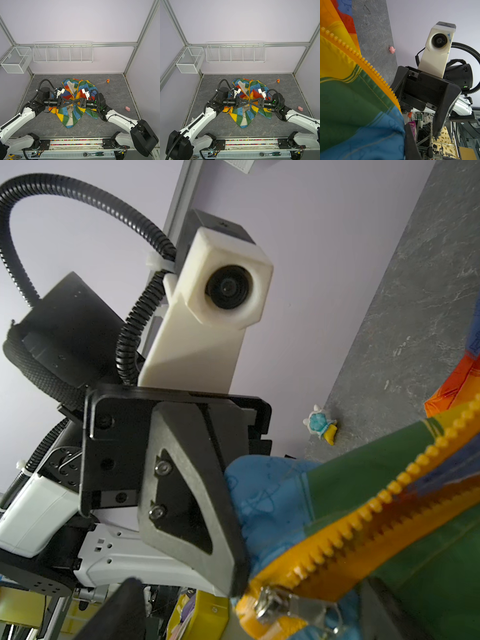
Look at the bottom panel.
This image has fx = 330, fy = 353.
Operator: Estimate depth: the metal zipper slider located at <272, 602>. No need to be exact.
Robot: About 9 centimeters
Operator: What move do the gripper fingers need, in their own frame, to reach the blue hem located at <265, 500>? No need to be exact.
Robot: Right 1 centimeter, up 1 centimeter, forward 3 centimeters
